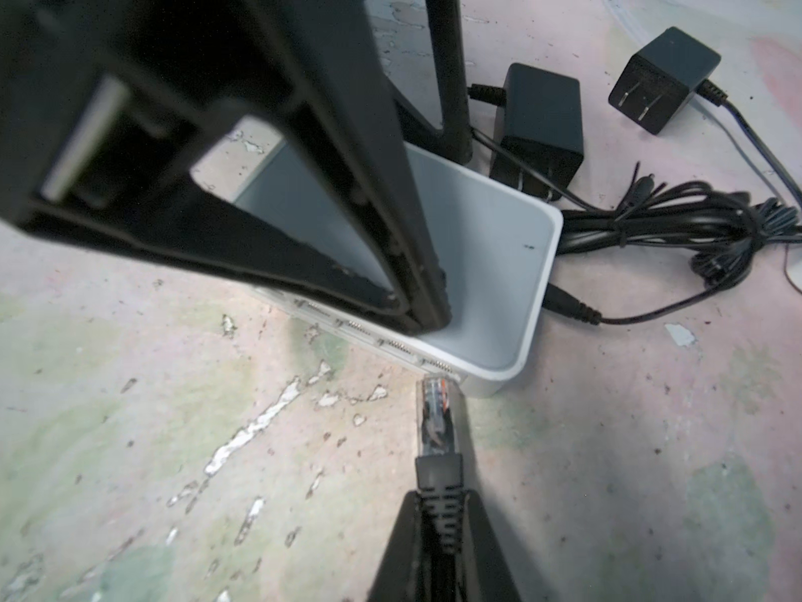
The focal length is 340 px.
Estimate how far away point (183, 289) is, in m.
0.117
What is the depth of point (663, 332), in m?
0.139
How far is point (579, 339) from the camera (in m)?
0.132
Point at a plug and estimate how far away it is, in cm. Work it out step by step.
Location: (669, 68)
Opposite edges: (634, 55), (689, 98)
Apparent size = sqrt((689 - 634)^2 + (98 - 55)^2) = 70 px
Actual size: about 3.6 cm
Depth = focal length * actual size / apparent size = 340 * 3.6 / 70 = 17.5 cm
